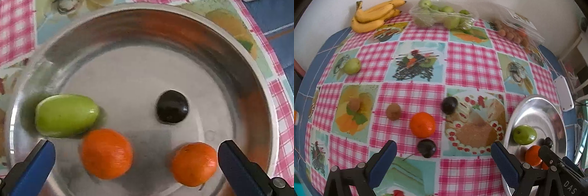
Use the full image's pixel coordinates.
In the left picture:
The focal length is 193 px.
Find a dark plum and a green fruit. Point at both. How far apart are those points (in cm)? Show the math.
Dark plum: pixel (171, 107), depth ≈ 14.8 cm
Green fruit: pixel (65, 115), depth ≈ 14.2 cm
Difference in the image plane ≈ 8.3 cm
Depth difference = 14.8 - 14.2 = 0.6 cm
Straight-line distance = √(difference in the image plane² + depth difference²) = √(8.3² + 0.6²) = 8.3 cm
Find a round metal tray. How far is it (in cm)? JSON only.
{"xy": [198, 34], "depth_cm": 16.4}
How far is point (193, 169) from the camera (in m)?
0.122
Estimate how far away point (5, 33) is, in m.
0.208
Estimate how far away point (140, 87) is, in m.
0.176
